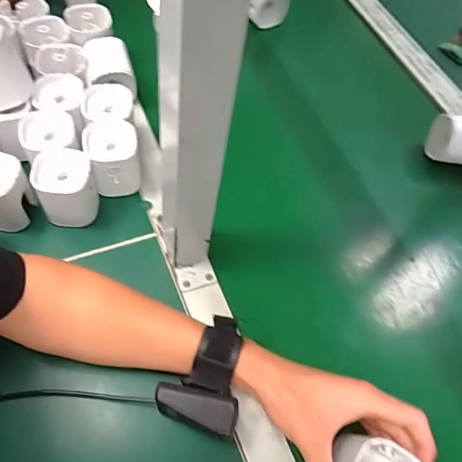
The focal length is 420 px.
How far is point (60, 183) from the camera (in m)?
0.397
